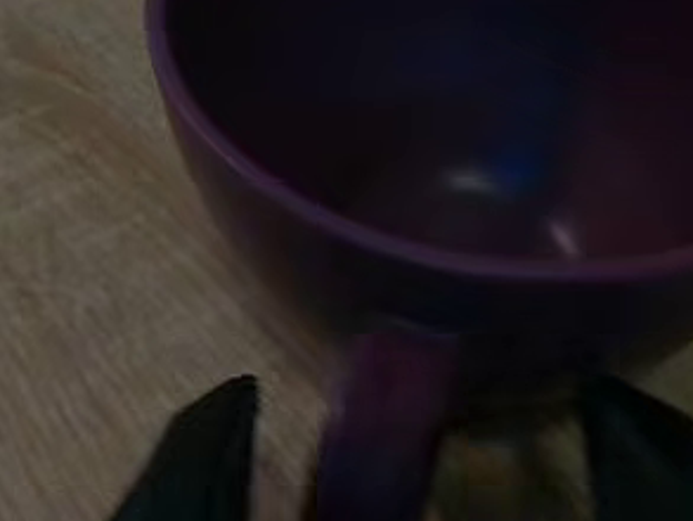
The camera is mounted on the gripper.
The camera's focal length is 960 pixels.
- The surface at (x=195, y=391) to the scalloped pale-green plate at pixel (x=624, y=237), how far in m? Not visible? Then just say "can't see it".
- can't see it
